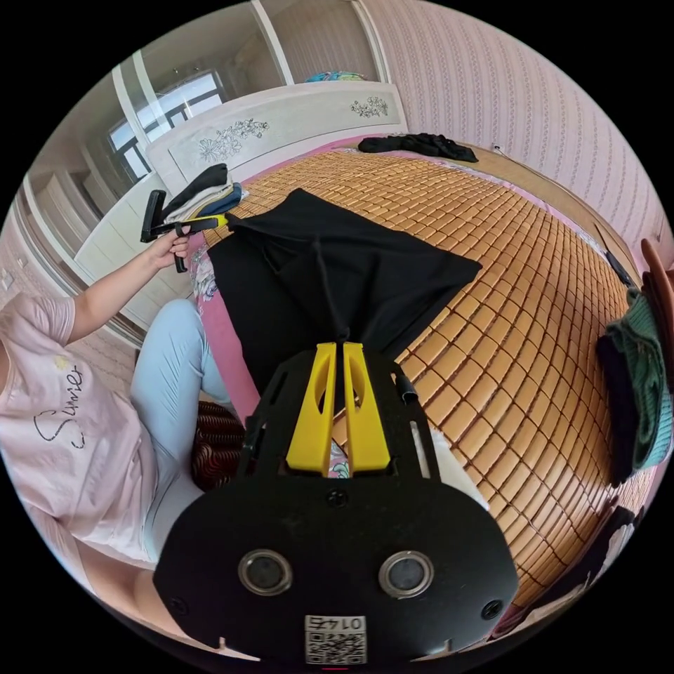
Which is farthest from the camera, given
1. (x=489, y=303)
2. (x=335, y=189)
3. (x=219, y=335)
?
(x=335, y=189)

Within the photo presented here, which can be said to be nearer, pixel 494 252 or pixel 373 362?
pixel 373 362

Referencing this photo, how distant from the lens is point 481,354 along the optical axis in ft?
0.762

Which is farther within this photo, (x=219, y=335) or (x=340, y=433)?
(x=219, y=335)

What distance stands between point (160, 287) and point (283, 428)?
2010mm

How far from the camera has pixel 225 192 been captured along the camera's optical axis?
2.205ft

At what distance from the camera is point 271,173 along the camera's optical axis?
96.1 centimetres

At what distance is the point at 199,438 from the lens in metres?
0.574

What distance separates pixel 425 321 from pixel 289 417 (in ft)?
0.821

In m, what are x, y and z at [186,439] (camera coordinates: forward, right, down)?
(0.497, -0.485, 0.314)

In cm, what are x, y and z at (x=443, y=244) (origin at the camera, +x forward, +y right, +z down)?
(36.1, 23.7, -21.3)

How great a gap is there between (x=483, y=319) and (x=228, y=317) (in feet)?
1.556

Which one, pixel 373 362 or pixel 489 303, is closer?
pixel 373 362

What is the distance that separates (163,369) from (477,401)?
0.748 meters

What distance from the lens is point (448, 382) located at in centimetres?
22.9

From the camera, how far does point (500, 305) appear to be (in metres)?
0.258

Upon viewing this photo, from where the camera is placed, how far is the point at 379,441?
0.209 ft

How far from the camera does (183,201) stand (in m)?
0.607

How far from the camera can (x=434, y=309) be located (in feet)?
0.885

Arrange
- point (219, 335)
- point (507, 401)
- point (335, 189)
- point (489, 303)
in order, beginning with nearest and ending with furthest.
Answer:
point (507, 401), point (489, 303), point (219, 335), point (335, 189)

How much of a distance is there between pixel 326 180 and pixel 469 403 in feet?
2.947

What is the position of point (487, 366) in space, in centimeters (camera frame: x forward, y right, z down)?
(22.3, 21.0, 3.1)

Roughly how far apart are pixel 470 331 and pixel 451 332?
0.032m
